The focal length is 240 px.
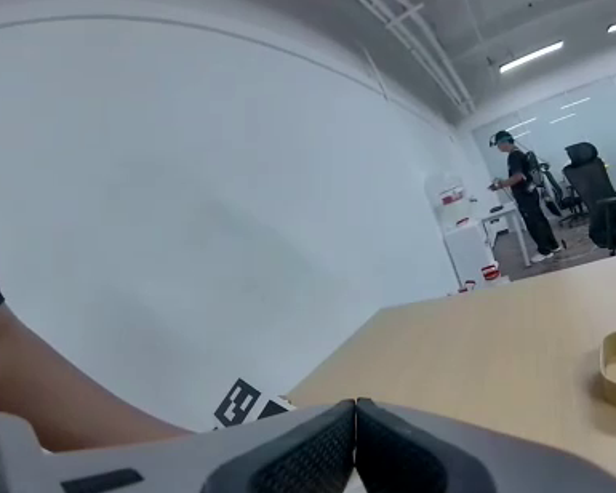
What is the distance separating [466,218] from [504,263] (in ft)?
5.321

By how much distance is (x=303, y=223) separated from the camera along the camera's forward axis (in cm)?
84.4

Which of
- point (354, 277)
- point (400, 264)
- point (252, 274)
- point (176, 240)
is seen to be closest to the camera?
point (176, 240)

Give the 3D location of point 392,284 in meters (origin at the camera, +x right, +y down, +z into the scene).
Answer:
(0.389, 0.171, 1.059)

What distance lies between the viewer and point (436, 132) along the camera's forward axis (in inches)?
106.29

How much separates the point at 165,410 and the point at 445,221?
1917 mm

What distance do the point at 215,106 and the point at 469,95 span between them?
14.215ft

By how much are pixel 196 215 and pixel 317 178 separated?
0.507m

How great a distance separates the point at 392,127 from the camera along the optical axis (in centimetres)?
171.3

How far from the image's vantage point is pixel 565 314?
11.78 inches

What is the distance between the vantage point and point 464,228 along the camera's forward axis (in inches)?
61.49

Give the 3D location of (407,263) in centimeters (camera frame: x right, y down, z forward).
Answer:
(52.4, 8.3, 121.1)

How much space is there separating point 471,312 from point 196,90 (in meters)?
1.075

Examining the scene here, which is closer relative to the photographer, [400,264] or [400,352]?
[400,352]

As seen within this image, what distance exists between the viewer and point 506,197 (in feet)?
11.780

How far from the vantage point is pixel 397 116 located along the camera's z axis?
189.0 centimetres

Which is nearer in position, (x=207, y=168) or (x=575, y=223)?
(x=207, y=168)

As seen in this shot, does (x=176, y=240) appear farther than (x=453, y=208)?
No

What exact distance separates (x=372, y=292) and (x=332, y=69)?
4.506ft

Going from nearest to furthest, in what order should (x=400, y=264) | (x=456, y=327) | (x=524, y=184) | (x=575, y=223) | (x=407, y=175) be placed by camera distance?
1. (x=456, y=327)
2. (x=400, y=264)
3. (x=407, y=175)
4. (x=524, y=184)
5. (x=575, y=223)

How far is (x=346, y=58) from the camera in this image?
1.617m

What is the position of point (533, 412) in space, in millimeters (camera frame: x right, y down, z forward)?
(282, 210, 180)

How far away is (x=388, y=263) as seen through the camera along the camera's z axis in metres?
1.094
